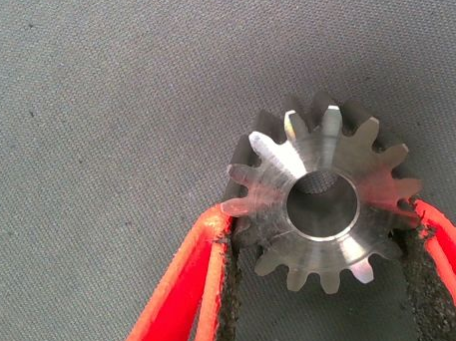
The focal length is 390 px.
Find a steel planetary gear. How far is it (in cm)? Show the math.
Pixel: (310, 230)
Opposite edges: (284, 121), (368, 282)
Size in the image = √((368 - 284)² + (282 - 121)²) = 182 px
Actual size ≈ 3.9 cm
Depth = focal length × actual size / size in the image = 390 × 3.9 / 182 = 8.4 cm
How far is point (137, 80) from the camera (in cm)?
10.0
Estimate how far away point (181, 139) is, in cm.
10.2
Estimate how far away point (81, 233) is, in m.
0.108
